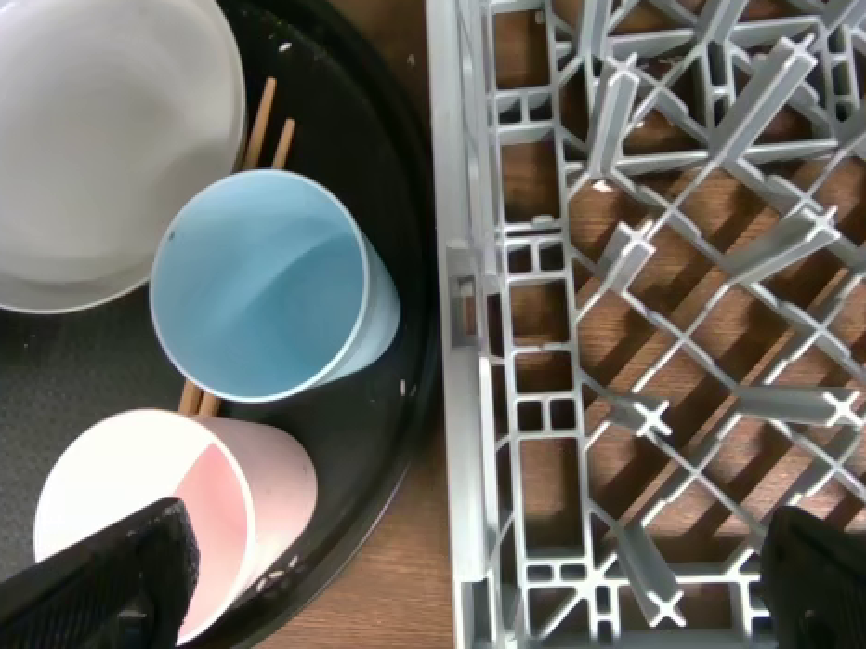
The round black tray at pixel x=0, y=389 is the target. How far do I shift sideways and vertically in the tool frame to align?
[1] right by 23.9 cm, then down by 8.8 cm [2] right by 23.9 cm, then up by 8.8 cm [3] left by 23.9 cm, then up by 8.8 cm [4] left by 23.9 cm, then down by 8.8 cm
[4]

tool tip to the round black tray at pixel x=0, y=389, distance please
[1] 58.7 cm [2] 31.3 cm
[2]

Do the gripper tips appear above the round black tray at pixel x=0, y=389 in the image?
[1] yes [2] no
[2]

